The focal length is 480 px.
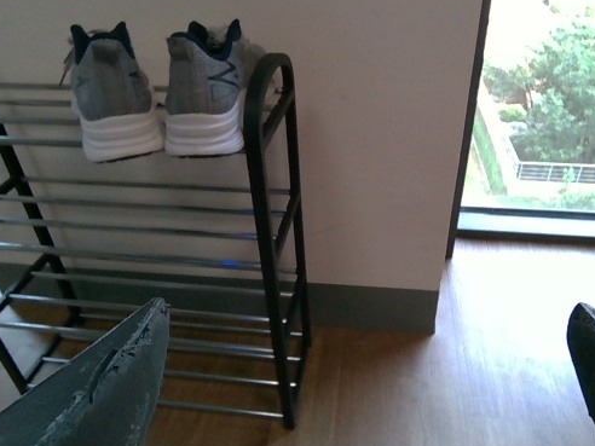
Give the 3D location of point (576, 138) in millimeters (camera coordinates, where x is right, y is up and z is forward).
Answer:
(666, 202, 1097)

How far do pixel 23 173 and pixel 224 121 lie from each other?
45.1 centimetres

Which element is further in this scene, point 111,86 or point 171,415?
point 171,415

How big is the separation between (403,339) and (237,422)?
1.124ft

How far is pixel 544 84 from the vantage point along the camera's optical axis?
103.4cm

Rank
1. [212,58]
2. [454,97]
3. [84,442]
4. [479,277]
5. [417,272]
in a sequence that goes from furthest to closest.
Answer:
1. [479,277]
2. [417,272]
3. [454,97]
4. [212,58]
5. [84,442]

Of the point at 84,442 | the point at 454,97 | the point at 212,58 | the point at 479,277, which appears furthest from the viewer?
the point at 479,277

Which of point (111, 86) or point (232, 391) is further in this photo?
point (232, 391)

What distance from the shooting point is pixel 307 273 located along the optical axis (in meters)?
0.827

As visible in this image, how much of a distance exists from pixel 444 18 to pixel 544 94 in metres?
0.610

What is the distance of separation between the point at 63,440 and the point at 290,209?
615 millimetres

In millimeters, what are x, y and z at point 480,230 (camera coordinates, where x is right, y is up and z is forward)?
(469, -18, 1204)

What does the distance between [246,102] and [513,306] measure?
79.3 cm

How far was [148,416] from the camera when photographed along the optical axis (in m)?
0.092

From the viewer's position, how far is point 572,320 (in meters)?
0.097

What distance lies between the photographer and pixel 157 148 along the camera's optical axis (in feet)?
1.779

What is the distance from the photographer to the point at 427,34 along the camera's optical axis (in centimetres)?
58.8

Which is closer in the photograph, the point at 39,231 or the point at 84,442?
the point at 84,442

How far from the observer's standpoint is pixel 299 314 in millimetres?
900

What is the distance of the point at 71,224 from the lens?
796mm

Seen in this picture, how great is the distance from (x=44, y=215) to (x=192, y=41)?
53.2 cm

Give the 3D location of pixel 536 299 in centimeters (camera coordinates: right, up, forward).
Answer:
(52.0, -16.6, 101.8)

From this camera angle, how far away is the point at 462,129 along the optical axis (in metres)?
0.652
